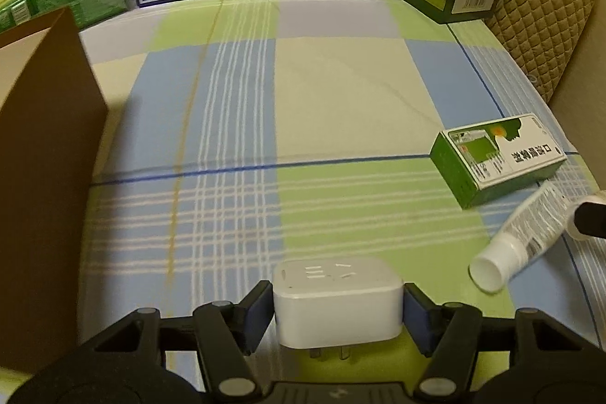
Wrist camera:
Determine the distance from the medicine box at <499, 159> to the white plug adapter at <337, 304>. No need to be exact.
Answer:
18 cm
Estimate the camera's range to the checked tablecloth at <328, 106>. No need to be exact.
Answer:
29 cm
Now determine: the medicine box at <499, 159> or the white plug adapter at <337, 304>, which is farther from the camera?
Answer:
the medicine box
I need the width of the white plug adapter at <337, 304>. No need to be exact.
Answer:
5 cm
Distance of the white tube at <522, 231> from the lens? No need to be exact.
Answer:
22 cm
